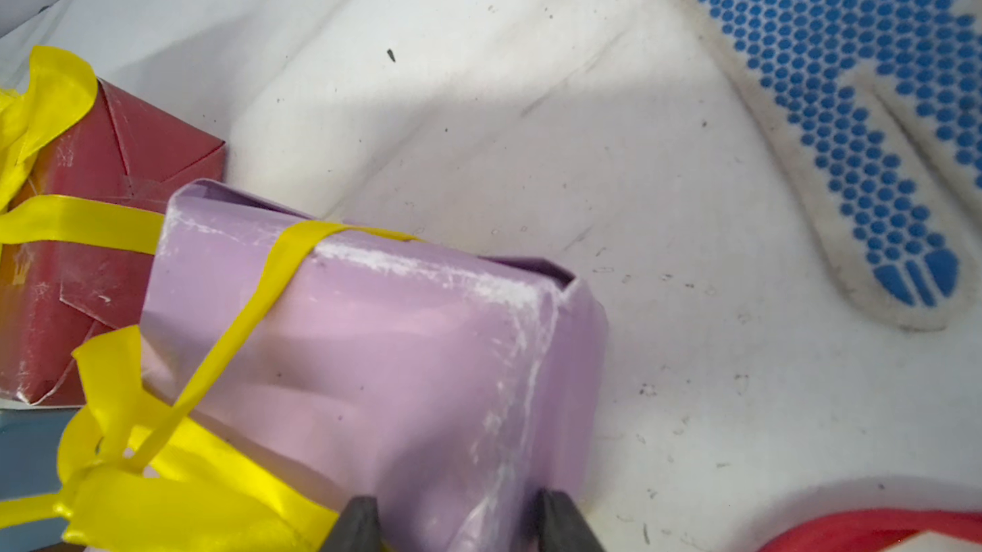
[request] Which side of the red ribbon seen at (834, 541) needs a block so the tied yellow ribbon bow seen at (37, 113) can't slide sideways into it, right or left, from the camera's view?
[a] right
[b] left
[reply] [b]
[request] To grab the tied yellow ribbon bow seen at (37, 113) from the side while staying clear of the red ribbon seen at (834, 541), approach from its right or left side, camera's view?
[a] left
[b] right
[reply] [a]
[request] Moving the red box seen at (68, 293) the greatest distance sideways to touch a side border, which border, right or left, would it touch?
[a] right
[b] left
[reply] [a]
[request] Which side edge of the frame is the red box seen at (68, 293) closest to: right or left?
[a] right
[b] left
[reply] [b]
